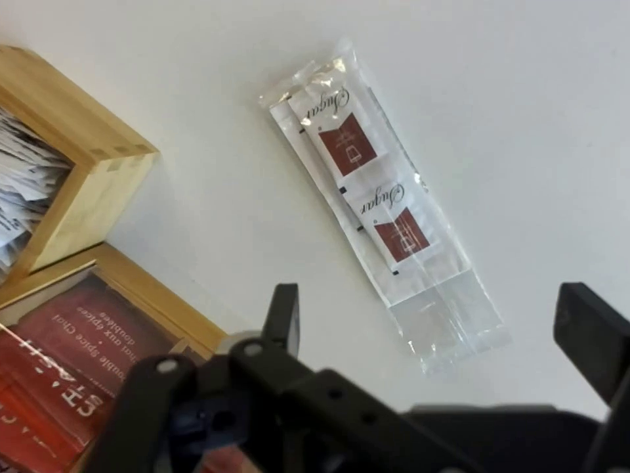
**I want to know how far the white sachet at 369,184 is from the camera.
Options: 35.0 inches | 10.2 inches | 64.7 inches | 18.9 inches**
10.2 inches

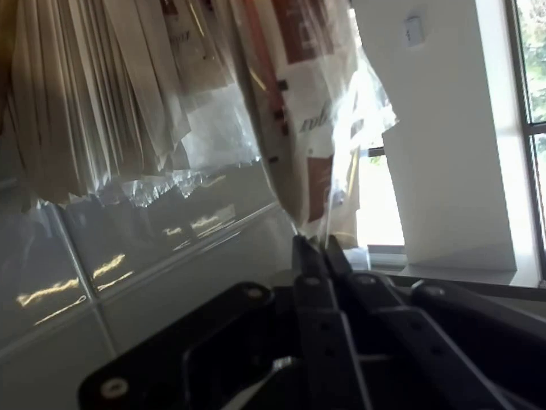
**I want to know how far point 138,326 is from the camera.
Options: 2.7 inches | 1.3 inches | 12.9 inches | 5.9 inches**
12.9 inches

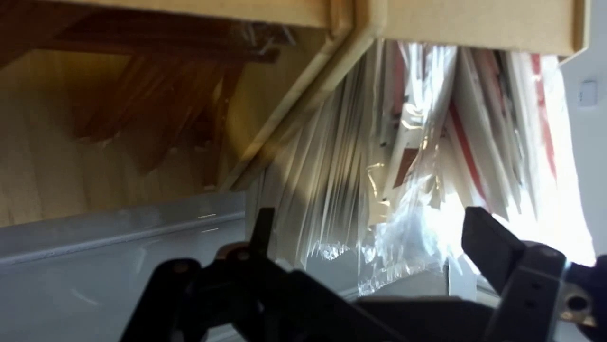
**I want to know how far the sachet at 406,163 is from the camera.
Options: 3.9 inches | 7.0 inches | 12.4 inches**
7.0 inches

